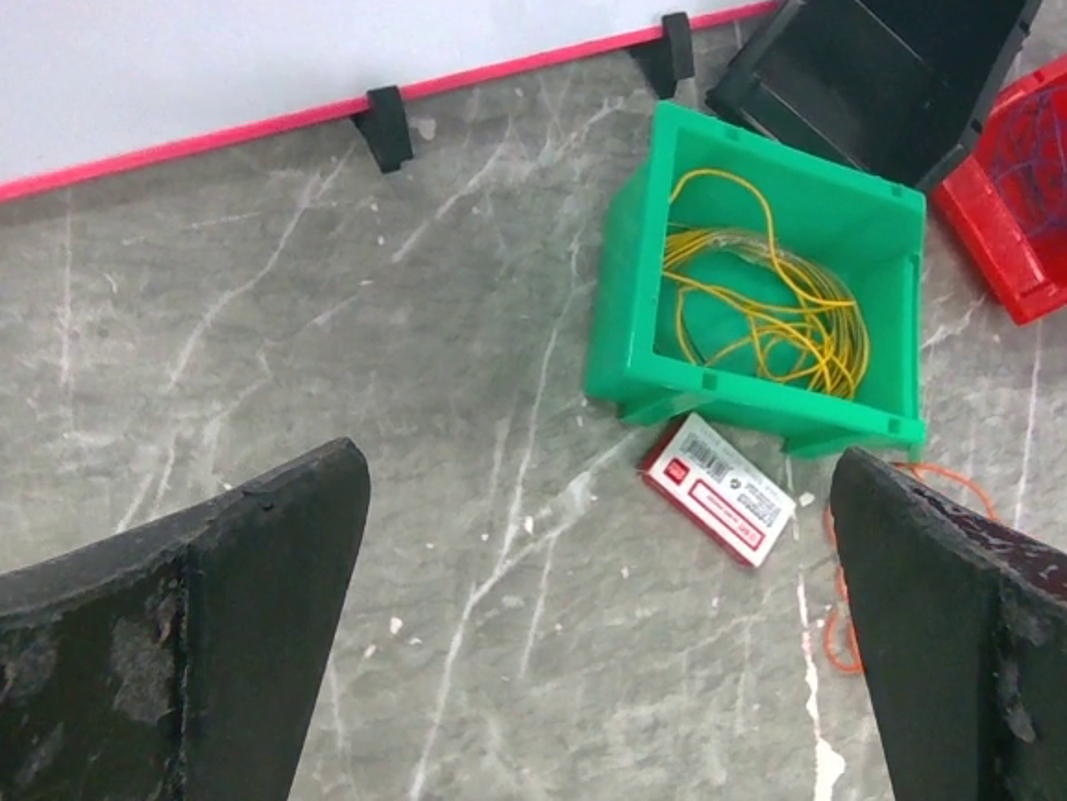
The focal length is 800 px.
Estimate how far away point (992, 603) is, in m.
0.084
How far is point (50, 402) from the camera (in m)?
0.289
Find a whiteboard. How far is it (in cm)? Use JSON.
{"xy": [78, 47], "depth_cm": 28.1}
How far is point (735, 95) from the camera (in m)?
0.403
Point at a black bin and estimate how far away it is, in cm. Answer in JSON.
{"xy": [868, 71], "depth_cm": 49.9}
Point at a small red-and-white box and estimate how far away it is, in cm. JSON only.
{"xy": [698, 472], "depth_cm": 36.7}
